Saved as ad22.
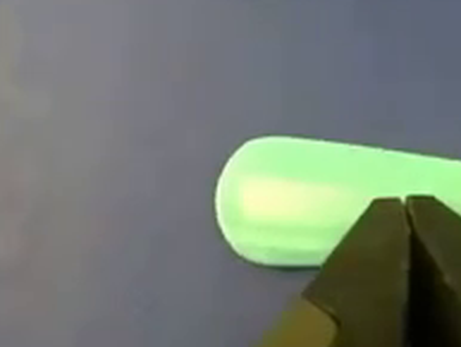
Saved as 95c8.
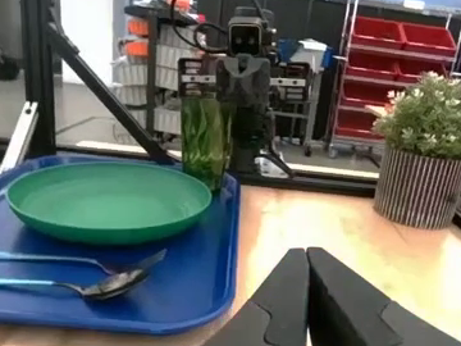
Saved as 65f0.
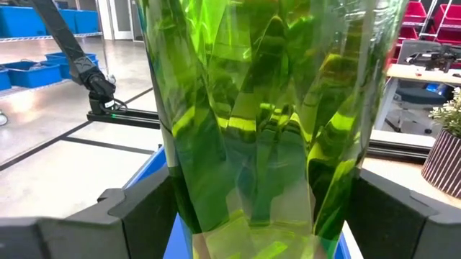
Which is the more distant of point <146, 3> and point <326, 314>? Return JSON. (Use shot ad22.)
{"result": "point <146, 3>"}

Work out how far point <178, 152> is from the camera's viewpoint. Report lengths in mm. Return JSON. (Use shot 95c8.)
{"result_mm": 796}

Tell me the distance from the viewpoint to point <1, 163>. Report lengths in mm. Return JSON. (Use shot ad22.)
{"result_mm": 141}

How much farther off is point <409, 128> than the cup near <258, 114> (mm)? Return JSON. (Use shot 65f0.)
{"result_mm": 2554}

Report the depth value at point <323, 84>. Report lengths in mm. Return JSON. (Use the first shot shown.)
{"result_mm": 124}

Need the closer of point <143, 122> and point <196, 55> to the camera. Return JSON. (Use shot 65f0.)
{"result": "point <196, 55>"}

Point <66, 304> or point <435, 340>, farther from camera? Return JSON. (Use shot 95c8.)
{"result": "point <66, 304>"}

